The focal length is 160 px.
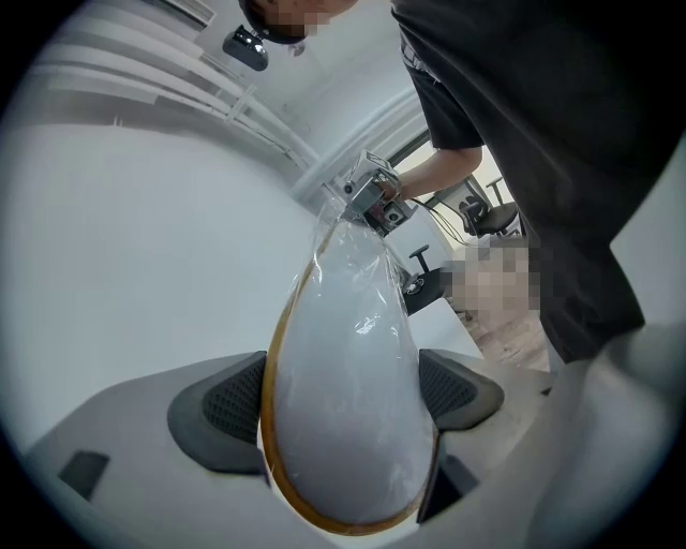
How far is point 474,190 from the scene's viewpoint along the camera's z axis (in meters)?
1.547

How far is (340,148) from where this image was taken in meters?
1.538

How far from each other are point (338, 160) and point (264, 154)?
1422 millimetres

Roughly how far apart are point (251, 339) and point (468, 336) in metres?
0.693

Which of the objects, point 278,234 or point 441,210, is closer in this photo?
point 278,234

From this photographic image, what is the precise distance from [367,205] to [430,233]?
2.172m

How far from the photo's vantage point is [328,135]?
73.36 inches

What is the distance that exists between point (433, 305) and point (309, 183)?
6.344 feet

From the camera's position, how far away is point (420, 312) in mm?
563

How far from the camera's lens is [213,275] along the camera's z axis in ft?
1.818

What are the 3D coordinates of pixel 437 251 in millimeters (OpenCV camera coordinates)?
(1288, -315, 2016)

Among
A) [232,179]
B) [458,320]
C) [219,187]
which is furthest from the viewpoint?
[232,179]

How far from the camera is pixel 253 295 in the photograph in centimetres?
66.3

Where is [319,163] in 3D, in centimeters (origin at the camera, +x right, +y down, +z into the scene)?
(-27.6, -129.9, 166.3)

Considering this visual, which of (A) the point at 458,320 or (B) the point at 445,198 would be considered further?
(B) the point at 445,198

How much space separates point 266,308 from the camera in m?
0.680

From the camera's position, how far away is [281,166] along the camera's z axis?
85.97 inches

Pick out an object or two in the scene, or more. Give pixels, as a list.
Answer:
- clear plastic bag [359, 257]
